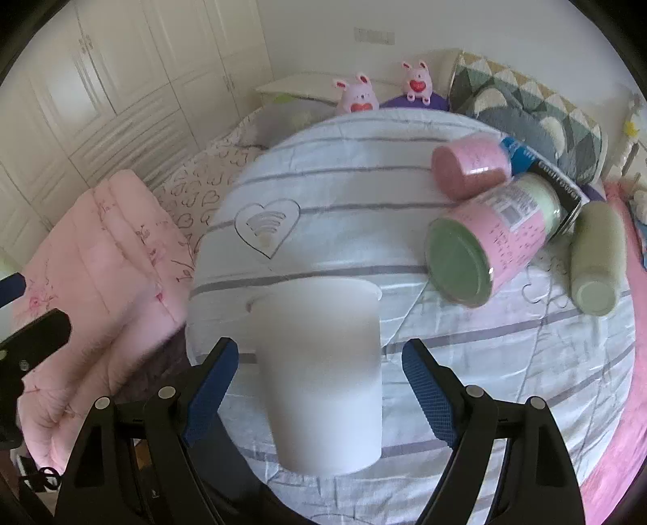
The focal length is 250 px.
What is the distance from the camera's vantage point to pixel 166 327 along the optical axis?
51.0cm

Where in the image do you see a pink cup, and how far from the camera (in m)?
(469, 166), 0.177 m

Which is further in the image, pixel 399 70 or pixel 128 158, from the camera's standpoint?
pixel 128 158

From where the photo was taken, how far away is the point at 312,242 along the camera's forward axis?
20.2 centimetres

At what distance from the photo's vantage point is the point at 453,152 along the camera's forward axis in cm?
18.1

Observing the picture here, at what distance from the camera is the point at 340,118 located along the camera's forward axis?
32.3 cm

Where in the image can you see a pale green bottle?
[595,259]

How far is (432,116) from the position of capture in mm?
312

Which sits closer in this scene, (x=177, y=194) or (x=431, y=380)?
(x=431, y=380)

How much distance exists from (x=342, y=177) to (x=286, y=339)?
0.191 meters

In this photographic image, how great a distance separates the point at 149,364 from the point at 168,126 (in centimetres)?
150.2

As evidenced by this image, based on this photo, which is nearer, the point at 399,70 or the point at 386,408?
the point at 386,408

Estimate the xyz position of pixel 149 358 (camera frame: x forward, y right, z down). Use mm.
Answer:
(502, -429, 204)

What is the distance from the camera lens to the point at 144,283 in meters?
0.465

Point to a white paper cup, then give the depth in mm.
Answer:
(324, 376), 98 mm

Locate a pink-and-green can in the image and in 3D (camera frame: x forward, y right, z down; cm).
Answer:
(493, 238), at (11.8, 10.1, -2.2)

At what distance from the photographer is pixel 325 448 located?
9.2 cm

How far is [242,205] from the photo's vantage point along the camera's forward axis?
9.24 inches

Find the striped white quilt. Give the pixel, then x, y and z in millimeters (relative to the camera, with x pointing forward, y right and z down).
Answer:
(364,226), at (205, 38, -42)

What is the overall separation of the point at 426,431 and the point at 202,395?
12.9 centimetres

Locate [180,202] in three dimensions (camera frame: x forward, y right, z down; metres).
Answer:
(0.952, -0.614, -0.330)

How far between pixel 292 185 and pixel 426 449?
0.251m
